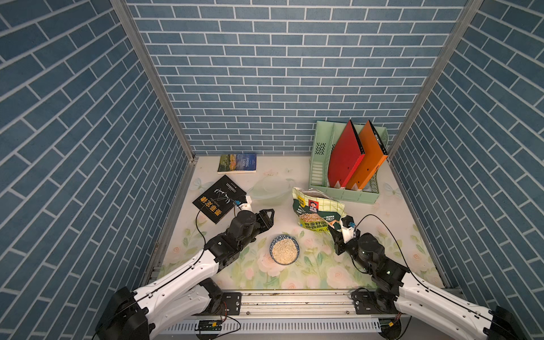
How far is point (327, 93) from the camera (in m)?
0.97
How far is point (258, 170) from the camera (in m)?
1.15
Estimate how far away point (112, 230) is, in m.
0.69
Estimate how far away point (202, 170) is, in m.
1.17
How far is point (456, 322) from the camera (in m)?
0.49
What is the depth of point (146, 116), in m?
0.86
